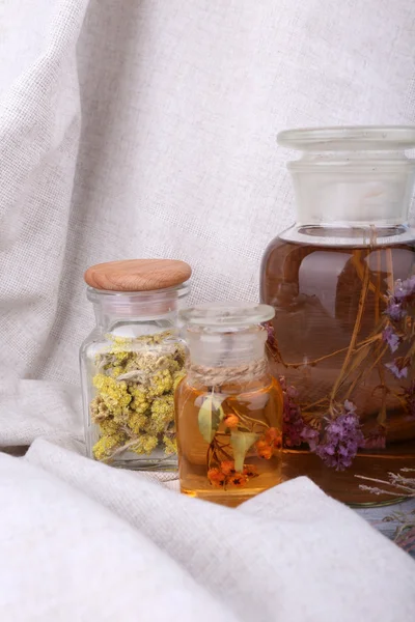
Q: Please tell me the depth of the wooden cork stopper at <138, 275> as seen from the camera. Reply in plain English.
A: Its depth is about 0.78 m.
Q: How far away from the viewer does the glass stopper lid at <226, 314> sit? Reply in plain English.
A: Roughly 0.73 m.
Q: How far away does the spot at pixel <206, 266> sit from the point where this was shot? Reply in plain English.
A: Roughly 0.91 m from the viewpoint.
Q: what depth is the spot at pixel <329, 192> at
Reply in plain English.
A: 0.76 m.
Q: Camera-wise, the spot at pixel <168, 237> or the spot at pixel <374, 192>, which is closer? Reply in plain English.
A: The closer one is the spot at pixel <374, 192>.
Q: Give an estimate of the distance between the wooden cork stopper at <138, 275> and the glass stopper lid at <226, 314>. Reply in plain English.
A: ~0.08 m
